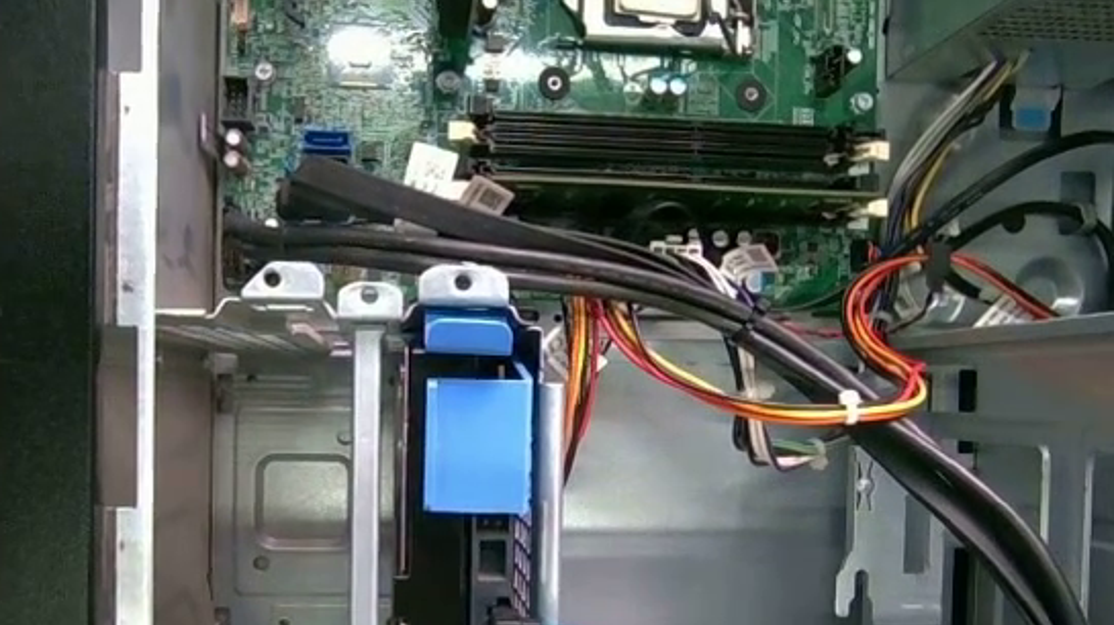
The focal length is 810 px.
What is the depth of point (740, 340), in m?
0.244
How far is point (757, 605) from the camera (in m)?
0.324
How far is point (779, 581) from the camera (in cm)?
32.4
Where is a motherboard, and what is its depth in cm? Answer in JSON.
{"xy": [657, 78], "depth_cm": 29.9}
